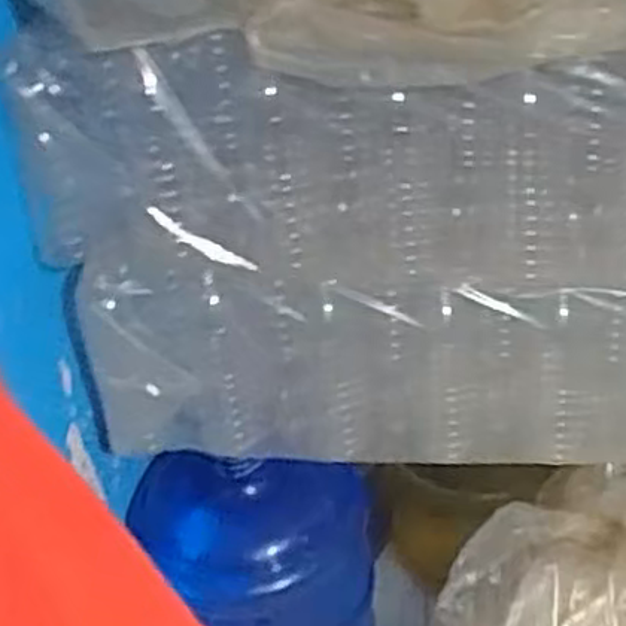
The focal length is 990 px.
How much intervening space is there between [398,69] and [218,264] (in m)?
0.247

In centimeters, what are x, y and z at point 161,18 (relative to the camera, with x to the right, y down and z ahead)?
(-11.6, -22.6, 74.9)

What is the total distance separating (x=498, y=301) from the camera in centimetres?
85.8

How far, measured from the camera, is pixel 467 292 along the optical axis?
2.808 feet

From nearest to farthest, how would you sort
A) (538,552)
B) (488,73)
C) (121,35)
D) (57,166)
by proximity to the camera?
(488,73)
(121,35)
(57,166)
(538,552)

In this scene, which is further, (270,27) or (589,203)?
(589,203)

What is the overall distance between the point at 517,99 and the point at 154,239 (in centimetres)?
33.5

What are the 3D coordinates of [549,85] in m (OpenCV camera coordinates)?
(0.182, -0.175, 0.742)

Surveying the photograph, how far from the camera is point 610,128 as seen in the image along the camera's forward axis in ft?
2.548

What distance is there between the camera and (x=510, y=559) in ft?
3.349

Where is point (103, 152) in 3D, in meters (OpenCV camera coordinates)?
(-0.179, -0.138, 0.849)

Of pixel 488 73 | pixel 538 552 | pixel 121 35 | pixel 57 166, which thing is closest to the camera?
pixel 488 73

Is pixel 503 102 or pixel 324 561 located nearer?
pixel 503 102

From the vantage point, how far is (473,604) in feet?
3.406

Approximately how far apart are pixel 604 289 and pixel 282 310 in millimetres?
284

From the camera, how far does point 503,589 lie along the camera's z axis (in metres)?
1.023

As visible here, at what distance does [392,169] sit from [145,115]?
220mm

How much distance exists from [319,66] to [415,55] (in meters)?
0.076

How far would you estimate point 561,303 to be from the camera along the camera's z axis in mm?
856

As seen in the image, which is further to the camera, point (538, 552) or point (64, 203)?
point (538, 552)

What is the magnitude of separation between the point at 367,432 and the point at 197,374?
17.0 centimetres

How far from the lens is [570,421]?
37.82 inches

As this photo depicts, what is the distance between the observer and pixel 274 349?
0.923 meters
